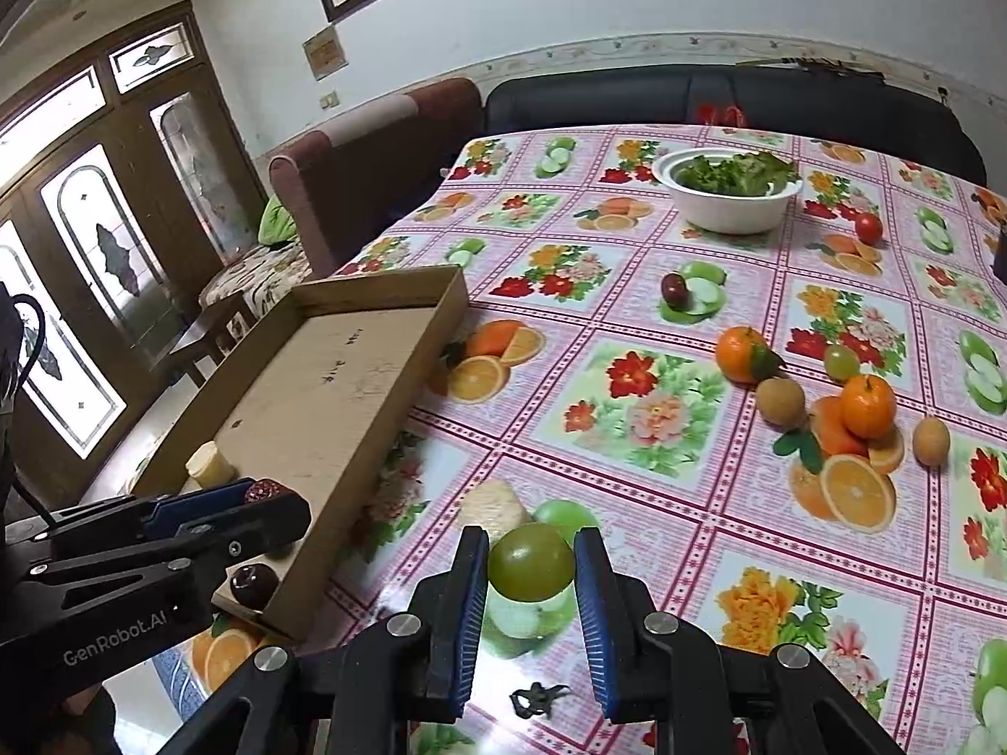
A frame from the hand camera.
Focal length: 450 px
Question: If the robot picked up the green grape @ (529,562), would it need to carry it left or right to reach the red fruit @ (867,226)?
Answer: right

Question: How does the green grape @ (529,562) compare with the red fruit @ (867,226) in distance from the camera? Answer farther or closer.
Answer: closer

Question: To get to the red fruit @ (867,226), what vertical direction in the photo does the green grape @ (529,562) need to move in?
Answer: up

